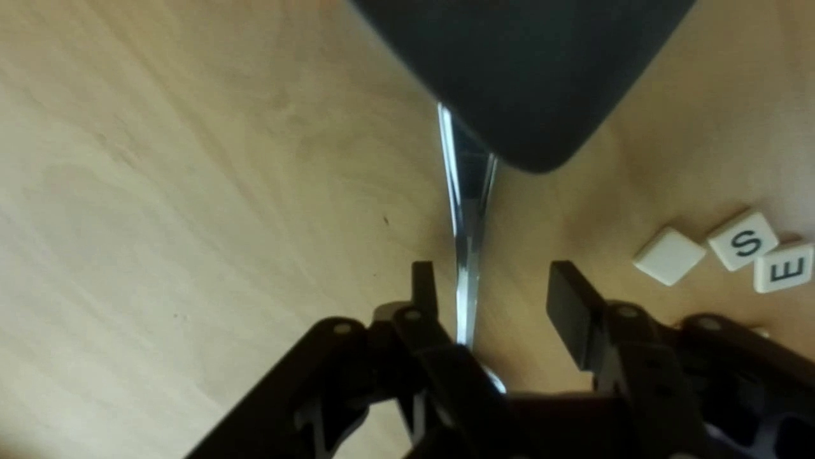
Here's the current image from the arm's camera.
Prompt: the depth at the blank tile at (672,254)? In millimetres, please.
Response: 169 millimetres

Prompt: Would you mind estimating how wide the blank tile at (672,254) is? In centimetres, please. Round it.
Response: 2 centimetres

